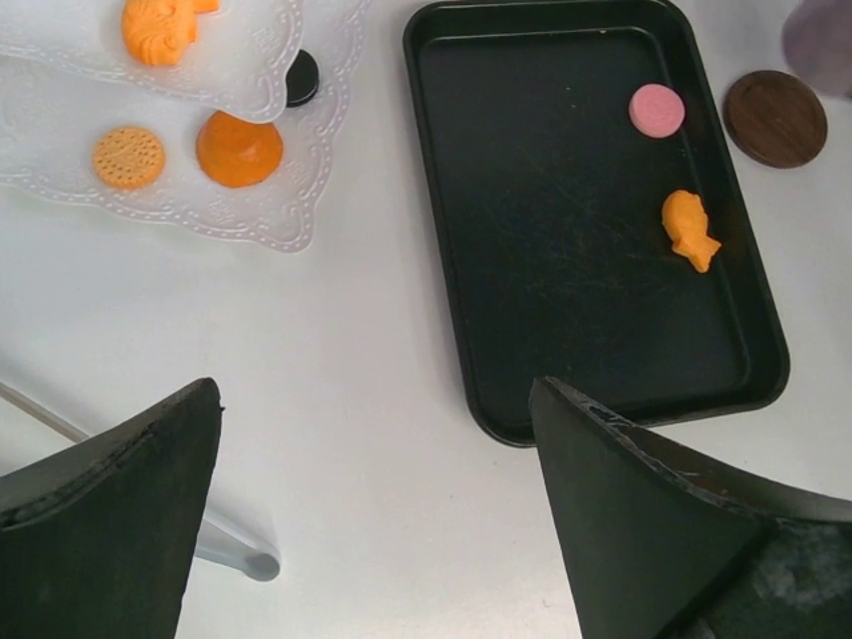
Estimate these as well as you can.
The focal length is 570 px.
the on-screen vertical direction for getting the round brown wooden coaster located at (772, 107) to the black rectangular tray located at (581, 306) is down
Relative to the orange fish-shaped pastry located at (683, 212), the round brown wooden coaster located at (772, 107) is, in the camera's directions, 10.1 centimeters to the right, 9.8 centimeters up and 4.6 centimeters forward.
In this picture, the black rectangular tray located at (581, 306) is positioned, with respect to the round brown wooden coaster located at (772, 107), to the left.
